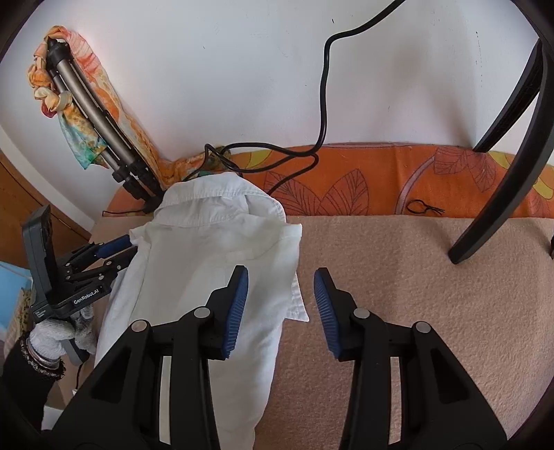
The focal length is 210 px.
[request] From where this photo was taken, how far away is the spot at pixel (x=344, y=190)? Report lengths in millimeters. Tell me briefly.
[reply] I'd say 178 millimetres.
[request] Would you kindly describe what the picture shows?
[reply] A white piece of clothing lies on a brown surface beside an orange leaf-patterned cloth, with black gripper fingers in the foreground and a gloved hand holding another black gripper device at the left.
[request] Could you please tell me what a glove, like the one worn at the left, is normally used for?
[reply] Covering and protecting the hand
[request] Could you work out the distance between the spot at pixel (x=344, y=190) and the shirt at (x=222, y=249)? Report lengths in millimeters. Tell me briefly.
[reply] About 113 millimetres apart.
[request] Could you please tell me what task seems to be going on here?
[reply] Handling or folding a white garment
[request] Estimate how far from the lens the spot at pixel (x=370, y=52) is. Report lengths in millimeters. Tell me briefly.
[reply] It's 119 millimetres away.
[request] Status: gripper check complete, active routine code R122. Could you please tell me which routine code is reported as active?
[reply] R122
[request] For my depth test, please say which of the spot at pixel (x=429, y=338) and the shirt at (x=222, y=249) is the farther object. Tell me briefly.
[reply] The shirt at (x=222, y=249).
